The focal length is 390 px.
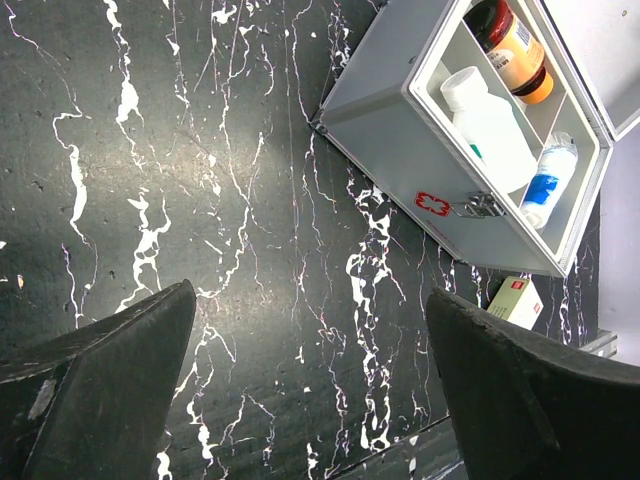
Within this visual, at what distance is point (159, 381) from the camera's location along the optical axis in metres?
0.12

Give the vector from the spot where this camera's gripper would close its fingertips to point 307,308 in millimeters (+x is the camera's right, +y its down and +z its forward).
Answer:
(-3, 40, 203)

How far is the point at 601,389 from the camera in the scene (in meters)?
0.06

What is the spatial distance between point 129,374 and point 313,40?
0.32 metres

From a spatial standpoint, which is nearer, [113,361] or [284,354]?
[113,361]

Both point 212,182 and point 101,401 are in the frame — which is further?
point 212,182

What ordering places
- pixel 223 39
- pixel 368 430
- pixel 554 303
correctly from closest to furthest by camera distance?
pixel 223 39
pixel 368 430
pixel 554 303

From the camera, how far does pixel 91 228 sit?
25.7cm

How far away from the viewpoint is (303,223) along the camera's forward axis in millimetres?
345

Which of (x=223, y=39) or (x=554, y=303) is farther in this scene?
(x=554, y=303)

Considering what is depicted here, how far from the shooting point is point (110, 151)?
0.26 m

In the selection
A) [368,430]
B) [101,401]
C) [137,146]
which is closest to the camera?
[101,401]

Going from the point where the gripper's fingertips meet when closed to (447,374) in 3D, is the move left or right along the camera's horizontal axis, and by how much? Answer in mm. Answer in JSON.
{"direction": "right", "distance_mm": 44}

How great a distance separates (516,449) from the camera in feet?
0.27

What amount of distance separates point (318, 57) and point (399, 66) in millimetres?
100

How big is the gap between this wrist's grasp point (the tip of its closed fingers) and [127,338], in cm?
6.9

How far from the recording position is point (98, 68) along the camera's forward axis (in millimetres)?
253

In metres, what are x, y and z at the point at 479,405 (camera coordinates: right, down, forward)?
(0.043, 0.042, 0.100)

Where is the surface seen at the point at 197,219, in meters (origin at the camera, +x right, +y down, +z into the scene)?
(-0.087, -0.017, 0.295)

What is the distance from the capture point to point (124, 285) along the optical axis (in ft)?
0.89

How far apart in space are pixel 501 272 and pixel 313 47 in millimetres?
364

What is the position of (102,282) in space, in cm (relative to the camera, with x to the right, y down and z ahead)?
(-14.2, 2.7, 26.3)

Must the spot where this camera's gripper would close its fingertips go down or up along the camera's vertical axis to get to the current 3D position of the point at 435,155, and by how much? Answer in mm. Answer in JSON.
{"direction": "up", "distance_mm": 83}

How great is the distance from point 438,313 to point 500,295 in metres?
0.41

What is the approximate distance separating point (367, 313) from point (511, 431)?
0.31 metres

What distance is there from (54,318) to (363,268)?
25.5 centimetres

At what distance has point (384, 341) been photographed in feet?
1.33
